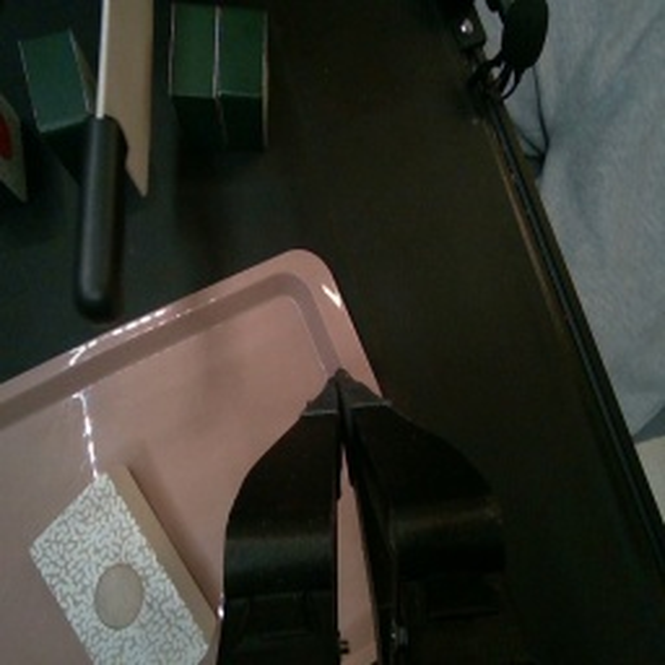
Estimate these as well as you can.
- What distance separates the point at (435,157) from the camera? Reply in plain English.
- Maybe 24.5 centimeters.
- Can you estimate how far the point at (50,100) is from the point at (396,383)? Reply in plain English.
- Looks like 19.1 centimeters.
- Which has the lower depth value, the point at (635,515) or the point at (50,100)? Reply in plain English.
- The point at (50,100) is closer to the camera.
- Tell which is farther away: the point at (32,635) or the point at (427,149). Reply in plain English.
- The point at (427,149), by depth.
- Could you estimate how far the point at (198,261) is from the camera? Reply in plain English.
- Maybe 21.6 centimeters.
